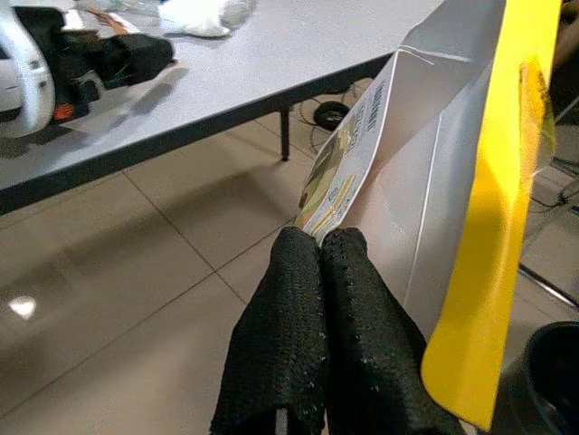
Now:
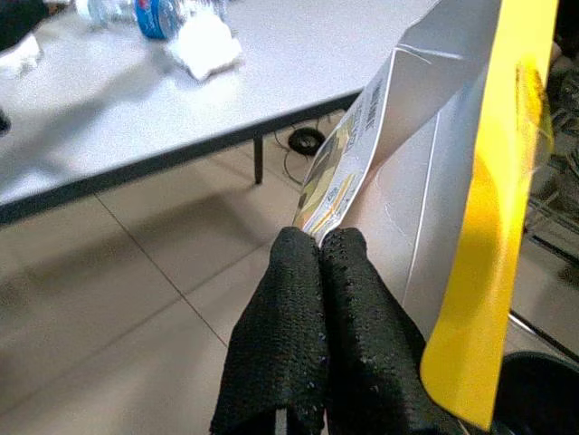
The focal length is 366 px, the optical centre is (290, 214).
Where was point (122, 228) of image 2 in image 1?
[154, 207]
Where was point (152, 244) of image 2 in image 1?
[183, 222]
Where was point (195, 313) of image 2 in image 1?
[229, 287]
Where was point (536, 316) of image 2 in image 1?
[574, 287]
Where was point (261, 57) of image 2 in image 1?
[301, 21]
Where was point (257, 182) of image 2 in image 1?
[284, 159]
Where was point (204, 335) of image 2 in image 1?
[238, 309]
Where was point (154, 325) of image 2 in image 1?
[189, 300]
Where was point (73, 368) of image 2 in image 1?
[116, 340]
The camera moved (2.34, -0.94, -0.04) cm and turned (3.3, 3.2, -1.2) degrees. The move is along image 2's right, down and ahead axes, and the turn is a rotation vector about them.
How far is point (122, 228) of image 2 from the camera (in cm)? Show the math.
Same point in image 1: (154, 207)
Lens distortion: small
Without the rotation = (154, 207) rotated by (-3.3, -3.2, 1.2) degrees = (130, 225)
Disparity in x = 130 - 122 = 8 px, too small to triangulate
Depth by eye ~ 109.4 cm
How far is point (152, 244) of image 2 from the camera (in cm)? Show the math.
Same point in image 1: (183, 222)
Lens distortion: small
Without the rotation = (183, 222) rotated by (-3.3, -3.2, 1.2) degrees = (160, 241)
Disparity in x = 160 - 152 = 8 px, too small to triangulate
Depth by eye ~ 105.8 cm
